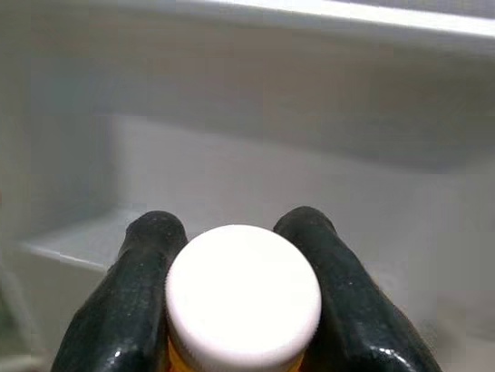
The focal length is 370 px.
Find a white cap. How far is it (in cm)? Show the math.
Location: (244, 301)
Endpoints: (169, 270), (309, 341)
Size in pixels = sqrt((309 - 169)**2 + (341 - 270)**2) = 157 px
True size ~ 2.8 cm
Depth = focal length * true size / size in pixels = 370 * 2.8 / 157 = 6.6 cm
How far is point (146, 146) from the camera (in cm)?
27.9
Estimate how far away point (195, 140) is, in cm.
26.1
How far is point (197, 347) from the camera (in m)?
0.06
